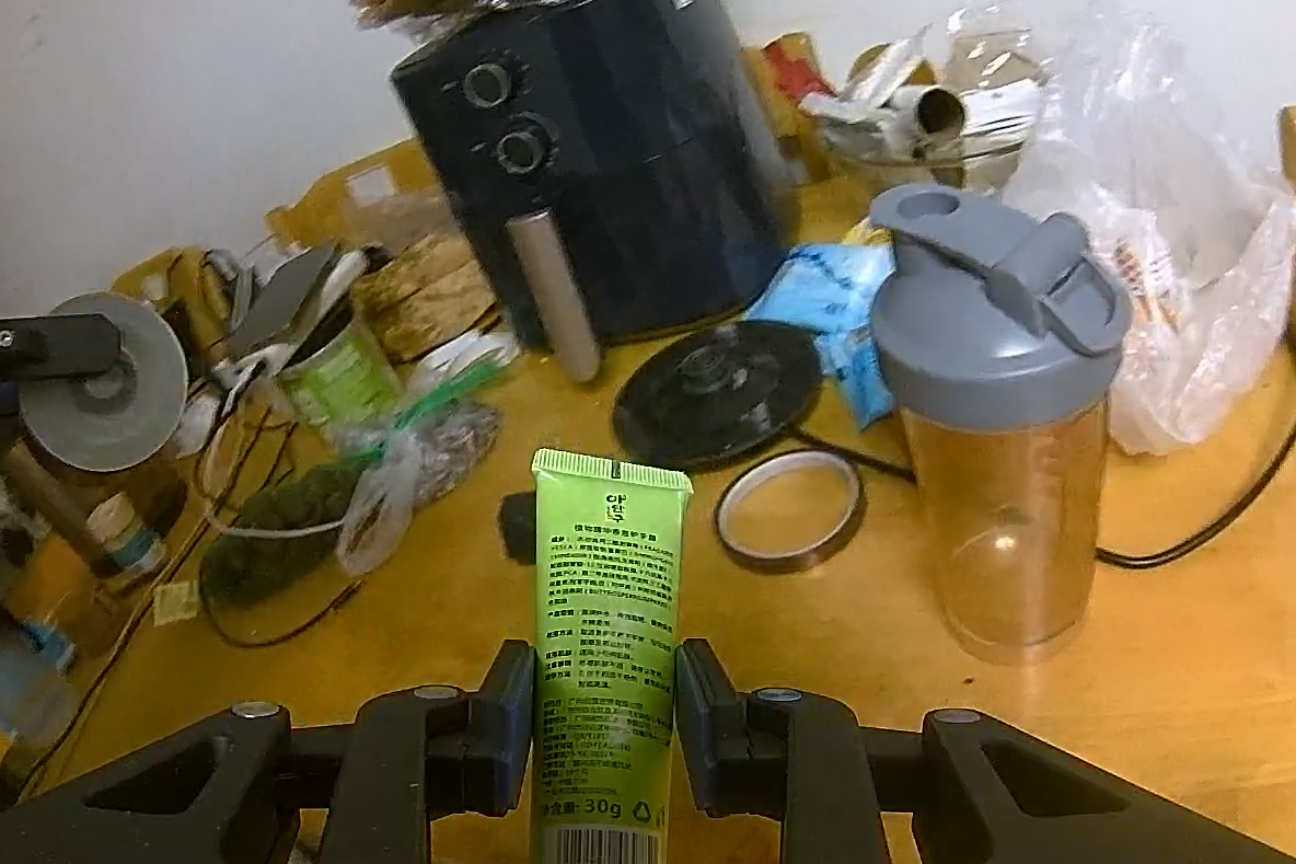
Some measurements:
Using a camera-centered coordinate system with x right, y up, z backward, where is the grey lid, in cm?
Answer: 11.3, 4.6, -22.3
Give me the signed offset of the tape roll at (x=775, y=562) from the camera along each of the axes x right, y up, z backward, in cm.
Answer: 7.8, -4.2, -41.2
